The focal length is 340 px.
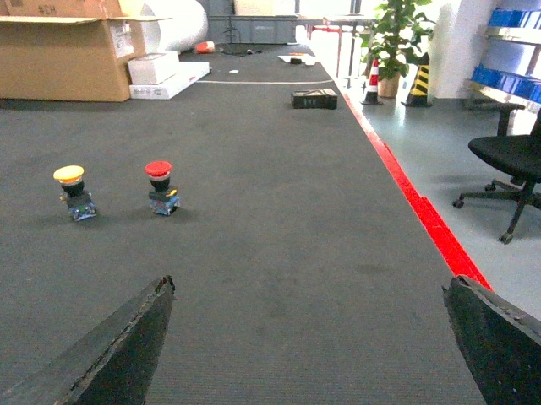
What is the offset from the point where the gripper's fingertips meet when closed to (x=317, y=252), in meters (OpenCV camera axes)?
(0.047, 0.035, 0.362)

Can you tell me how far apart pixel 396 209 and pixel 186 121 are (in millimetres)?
673

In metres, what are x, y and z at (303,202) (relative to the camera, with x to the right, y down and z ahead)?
(0.047, -0.014, 0.587)

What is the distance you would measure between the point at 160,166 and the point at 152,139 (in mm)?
382

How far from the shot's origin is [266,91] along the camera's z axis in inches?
51.30

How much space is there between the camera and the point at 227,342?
1.108ft

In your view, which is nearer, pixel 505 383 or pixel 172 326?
pixel 505 383

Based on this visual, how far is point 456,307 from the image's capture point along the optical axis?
9.6 cm

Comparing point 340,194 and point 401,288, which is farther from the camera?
point 340,194

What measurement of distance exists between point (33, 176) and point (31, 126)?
1.223 feet

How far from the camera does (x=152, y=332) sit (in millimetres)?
86

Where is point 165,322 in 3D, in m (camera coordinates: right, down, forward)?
(-0.031, 0.032, 0.095)

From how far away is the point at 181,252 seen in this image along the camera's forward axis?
458 mm

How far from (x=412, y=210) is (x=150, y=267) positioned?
16.35 inches

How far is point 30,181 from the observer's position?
0.637m

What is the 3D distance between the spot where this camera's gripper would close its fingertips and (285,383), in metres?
0.242

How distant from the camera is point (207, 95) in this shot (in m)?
1.241

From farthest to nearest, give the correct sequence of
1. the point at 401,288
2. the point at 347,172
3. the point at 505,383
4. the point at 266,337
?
the point at 347,172 → the point at 401,288 → the point at 266,337 → the point at 505,383

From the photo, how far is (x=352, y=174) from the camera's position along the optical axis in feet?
2.269

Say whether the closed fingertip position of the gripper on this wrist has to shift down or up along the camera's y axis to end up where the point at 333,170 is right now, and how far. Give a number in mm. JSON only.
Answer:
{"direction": "up", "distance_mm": 107}

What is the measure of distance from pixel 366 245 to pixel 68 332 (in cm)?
37.2

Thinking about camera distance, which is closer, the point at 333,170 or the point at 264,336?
the point at 264,336

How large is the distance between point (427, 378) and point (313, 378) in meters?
0.104

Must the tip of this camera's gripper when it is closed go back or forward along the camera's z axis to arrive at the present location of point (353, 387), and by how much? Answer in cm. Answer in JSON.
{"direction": "forward", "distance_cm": 19.9}

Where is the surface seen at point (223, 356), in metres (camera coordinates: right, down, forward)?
(-0.050, 0.141, 0.325)

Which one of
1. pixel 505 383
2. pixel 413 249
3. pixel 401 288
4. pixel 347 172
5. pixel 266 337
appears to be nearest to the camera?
pixel 505 383

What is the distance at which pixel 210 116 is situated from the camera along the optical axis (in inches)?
40.09
